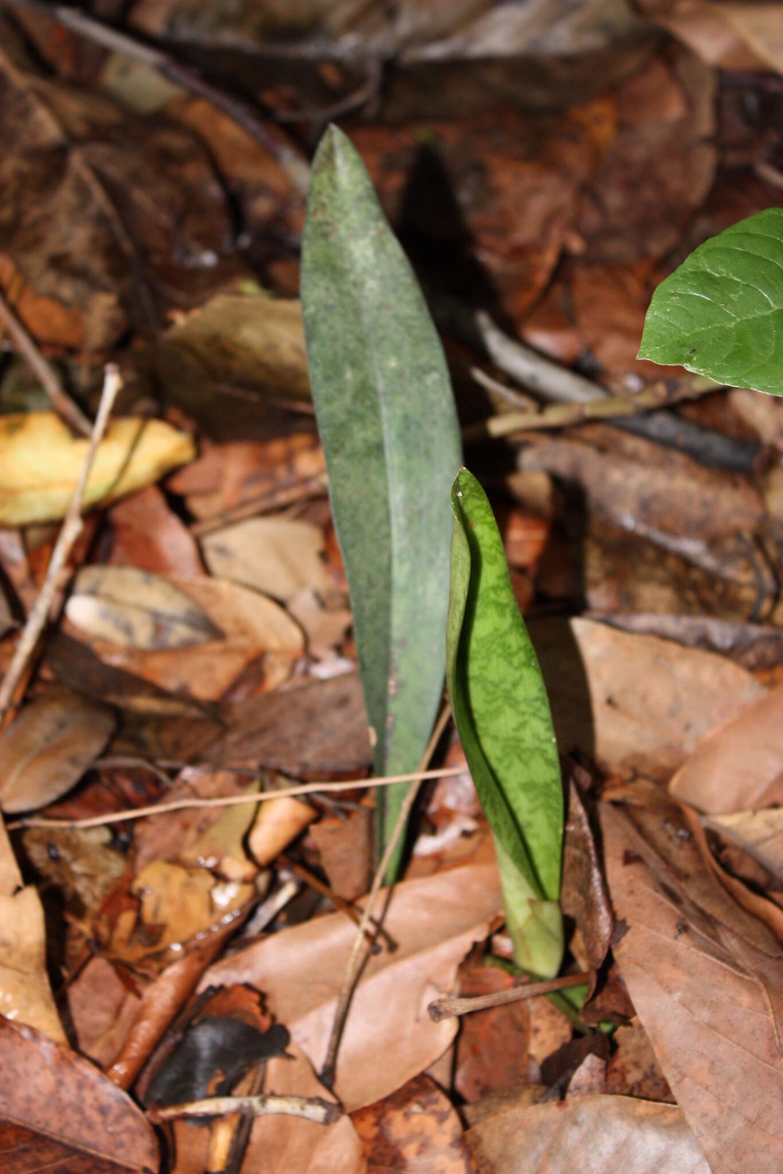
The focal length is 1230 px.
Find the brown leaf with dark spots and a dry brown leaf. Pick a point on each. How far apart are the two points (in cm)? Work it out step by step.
Brown leaf with dark spots: pixel (584, 884), depth ≈ 24.6 cm
Dry brown leaf: pixel (383, 984), depth ≈ 26.0 cm
Difference in the image plane ≈ 4.7 cm
Depth difference = 26.0 - 24.6 = 1.4 cm
Distance = √(difference in the image plane² + depth difference²) = √(4.7² + 1.4²) = 4.9 cm
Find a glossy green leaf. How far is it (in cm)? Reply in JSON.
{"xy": [378, 450], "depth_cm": 26.6}
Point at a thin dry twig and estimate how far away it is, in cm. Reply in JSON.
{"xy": [369, 906], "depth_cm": 26.1}
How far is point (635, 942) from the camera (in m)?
0.24
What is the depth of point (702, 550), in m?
0.35
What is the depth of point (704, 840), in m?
0.27
